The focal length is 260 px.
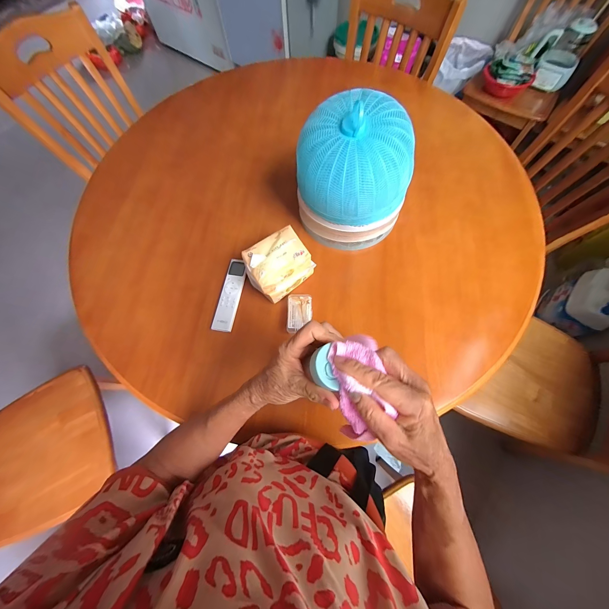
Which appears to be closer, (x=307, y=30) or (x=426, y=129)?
(x=426, y=129)

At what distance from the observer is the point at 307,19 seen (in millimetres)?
1518

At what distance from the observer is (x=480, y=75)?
4.120 ft

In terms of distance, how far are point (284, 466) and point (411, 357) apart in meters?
0.335

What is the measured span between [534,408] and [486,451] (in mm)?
527

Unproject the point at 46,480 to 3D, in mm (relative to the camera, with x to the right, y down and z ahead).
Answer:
(-781, 533, 778)

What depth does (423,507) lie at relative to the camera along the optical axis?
0.851 ft

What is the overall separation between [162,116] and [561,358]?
1.489 metres

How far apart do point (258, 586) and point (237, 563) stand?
23 mm

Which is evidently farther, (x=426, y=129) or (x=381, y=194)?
(x=426, y=129)

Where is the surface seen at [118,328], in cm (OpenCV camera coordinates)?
(-41.9, 5.3, 57.9)

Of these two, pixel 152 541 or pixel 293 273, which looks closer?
pixel 152 541

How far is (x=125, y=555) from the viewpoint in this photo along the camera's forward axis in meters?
0.191

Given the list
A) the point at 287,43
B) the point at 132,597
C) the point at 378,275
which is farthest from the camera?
the point at 287,43

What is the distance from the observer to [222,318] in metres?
0.566

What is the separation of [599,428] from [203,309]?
46.89 inches

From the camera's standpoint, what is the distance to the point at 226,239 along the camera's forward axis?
65.4 centimetres

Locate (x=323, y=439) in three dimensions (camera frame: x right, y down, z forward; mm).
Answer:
(37, 261, 496)

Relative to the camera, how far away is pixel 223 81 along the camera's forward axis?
2.867 ft

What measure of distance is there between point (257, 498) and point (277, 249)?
406 millimetres

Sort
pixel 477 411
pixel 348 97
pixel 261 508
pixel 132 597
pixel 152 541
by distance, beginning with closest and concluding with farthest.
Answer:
pixel 132 597
pixel 152 541
pixel 261 508
pixel 348 97
pixel 477 411

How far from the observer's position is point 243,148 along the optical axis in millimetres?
778

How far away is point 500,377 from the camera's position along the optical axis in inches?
31.46
